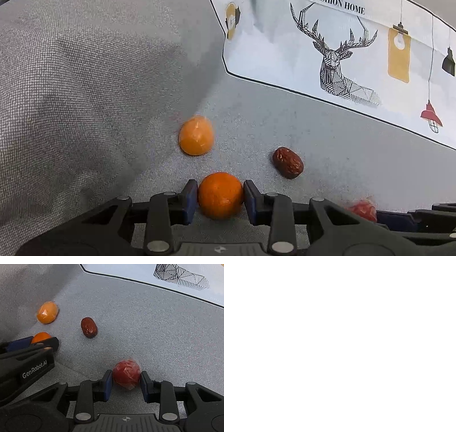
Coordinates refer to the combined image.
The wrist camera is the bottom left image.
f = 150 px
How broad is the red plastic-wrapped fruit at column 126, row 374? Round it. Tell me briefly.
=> The red plastic-wrapped fruit at column 126, row 374: about 3cm.
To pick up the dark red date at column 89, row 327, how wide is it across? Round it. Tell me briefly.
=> 2cm wide.
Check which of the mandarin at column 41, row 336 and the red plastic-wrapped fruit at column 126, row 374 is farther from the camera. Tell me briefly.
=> That's the mandarin.
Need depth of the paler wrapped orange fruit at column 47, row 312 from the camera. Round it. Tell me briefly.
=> That's 22cm.
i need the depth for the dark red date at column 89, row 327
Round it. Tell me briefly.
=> The dark red date at column 89, row 327 sits about 20cm away.
